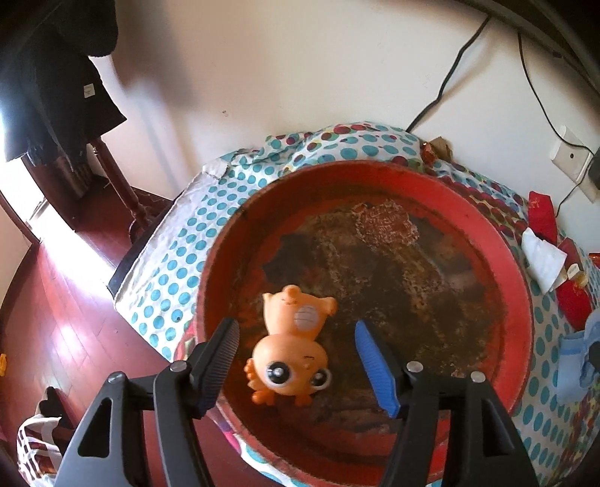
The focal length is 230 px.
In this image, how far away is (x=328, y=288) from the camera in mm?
206

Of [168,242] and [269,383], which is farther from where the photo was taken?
[168,242]

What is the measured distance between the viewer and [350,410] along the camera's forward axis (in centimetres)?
14.5

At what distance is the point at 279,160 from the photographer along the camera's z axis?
0.484 m

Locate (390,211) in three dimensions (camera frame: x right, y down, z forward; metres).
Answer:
(0.114, -0.057, 0.256)

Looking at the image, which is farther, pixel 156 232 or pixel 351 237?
pixel 156 232

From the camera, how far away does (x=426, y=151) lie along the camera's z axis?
31.1cm

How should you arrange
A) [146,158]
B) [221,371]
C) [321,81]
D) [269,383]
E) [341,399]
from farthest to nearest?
[146,158] → [321,81] → [341,399] → [269,383] → [221,371]

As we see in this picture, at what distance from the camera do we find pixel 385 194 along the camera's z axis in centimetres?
26.8

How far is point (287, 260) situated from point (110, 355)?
1.026 metres

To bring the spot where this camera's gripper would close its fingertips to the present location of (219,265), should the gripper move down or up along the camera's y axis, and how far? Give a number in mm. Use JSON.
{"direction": "up", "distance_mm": 29}

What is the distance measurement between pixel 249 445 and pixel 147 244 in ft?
1.545

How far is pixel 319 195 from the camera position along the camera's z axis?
0.861ft

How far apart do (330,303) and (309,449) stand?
0.114 meters

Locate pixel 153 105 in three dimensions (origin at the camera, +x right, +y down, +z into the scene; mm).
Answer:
(-493, -531, 549)

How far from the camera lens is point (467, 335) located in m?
0.167

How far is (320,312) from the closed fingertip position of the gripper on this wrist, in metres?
0.028

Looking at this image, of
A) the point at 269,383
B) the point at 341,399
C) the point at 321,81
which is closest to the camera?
the point at 269,383

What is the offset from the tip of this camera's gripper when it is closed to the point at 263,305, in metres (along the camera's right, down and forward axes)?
(-0.029, 0.007, 0.068)

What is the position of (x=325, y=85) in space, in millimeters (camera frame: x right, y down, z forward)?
(55, -329, 345)

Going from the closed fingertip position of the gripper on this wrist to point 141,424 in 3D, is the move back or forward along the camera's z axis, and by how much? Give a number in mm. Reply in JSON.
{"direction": "back", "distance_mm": 78}

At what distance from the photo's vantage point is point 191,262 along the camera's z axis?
15.95 inches

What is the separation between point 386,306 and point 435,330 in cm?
5.5

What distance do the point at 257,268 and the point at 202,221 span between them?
12.17 inches

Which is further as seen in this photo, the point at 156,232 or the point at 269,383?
the point at 156,232

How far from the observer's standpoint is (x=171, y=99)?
50.8 centimetres

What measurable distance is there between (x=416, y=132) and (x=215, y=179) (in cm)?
47.8
